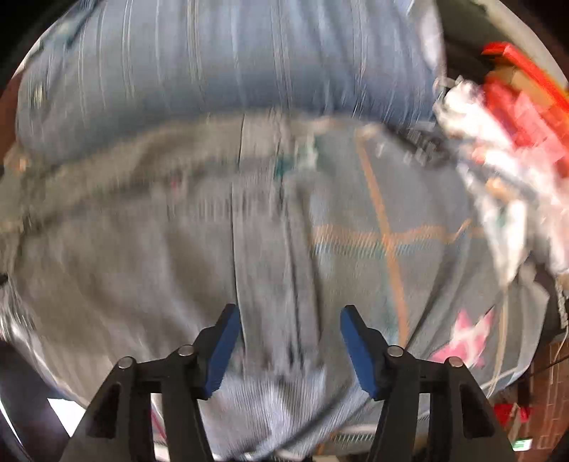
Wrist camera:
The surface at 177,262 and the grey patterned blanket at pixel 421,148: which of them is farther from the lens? the grey patterned blanket at pixel 421,148
